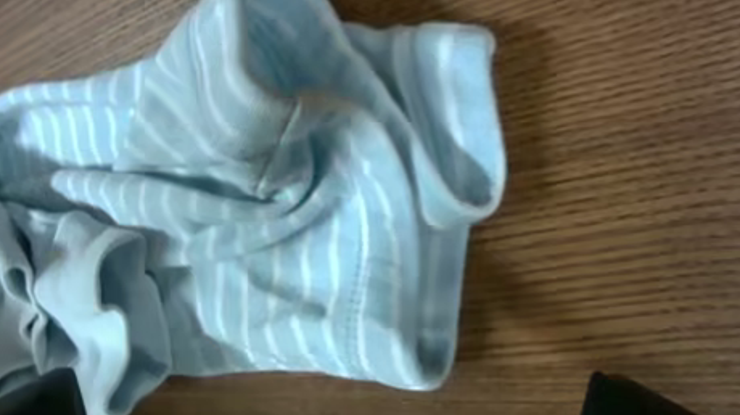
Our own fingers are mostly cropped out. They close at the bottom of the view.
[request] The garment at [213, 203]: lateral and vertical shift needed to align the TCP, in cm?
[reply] left 3.7 / up 1.2
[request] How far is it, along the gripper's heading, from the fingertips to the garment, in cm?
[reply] 5.9
